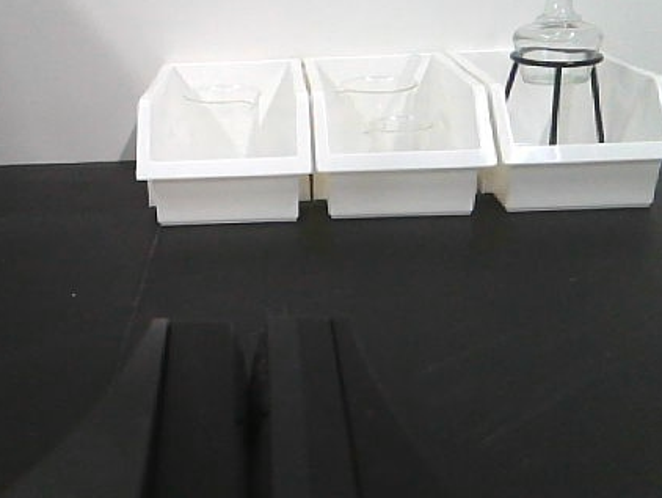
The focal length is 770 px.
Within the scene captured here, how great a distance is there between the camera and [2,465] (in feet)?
1.305

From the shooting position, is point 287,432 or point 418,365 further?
point 418,365

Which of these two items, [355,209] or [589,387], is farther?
[355,209]

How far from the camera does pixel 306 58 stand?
0.845 metres

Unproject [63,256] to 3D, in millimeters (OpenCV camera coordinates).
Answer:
(-222, 7, 629)

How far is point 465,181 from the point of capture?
692 mm

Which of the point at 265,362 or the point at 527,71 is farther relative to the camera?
the point at 527,71

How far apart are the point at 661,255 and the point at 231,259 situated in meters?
0.334

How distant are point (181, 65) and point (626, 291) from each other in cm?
50.4

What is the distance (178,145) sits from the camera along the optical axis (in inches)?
28.15

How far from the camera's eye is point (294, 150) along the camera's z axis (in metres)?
0.672

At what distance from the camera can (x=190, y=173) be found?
2.141 ft

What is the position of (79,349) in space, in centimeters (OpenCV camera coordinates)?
(-16.4, 6.6, 50.0)

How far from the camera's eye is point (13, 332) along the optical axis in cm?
52.0

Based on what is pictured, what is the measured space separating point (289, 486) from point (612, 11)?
882 mm

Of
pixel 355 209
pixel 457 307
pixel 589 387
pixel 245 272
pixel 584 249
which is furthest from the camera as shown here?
pixel 355 209

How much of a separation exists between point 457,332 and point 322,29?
1.430 ft

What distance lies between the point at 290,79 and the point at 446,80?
0.154 meters

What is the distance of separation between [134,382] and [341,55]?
78.7 centimetres

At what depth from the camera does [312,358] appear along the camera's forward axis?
4.13 inches

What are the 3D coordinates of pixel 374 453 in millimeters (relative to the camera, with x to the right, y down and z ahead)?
(4, 22, 88)

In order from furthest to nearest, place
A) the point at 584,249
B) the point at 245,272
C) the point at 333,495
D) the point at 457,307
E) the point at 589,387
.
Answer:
the point at 584,249
the point at 245,272
the point at 457,307
the point at 589,387
the point at 333,495

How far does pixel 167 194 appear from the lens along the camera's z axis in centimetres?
67.3
